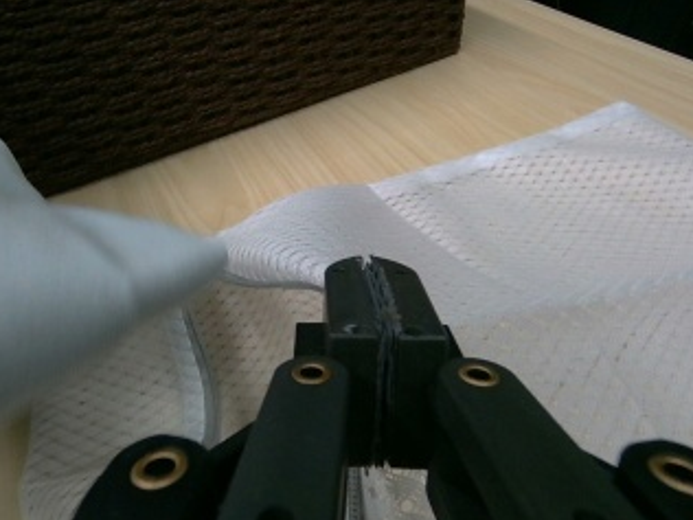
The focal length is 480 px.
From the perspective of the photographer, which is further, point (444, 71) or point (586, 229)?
point (444, 71)

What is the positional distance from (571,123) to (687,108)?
0.261ft

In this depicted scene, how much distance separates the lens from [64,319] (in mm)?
83

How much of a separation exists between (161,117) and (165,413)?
209 mm

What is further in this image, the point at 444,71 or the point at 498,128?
the point at 444,71

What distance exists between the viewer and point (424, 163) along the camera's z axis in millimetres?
303

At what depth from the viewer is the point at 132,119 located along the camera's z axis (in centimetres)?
30.2

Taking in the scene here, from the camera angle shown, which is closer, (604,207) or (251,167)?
(604,207)

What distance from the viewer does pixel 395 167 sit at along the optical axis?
0.302 meters

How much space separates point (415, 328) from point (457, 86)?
1.068 feet

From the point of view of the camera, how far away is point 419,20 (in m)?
0.361

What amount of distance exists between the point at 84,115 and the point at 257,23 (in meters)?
0.124

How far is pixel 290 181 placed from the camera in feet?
0.989

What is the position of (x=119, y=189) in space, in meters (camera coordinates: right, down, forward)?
(-0.152, -0.047, 0.310)

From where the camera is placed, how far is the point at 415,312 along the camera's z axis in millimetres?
85

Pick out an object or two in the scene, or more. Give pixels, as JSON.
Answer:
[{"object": "mesh bag", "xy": [599, 238]}]

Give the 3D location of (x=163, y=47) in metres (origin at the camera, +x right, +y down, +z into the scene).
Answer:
(-0.112, -0.130, 0.285)

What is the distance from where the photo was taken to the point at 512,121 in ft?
1.070
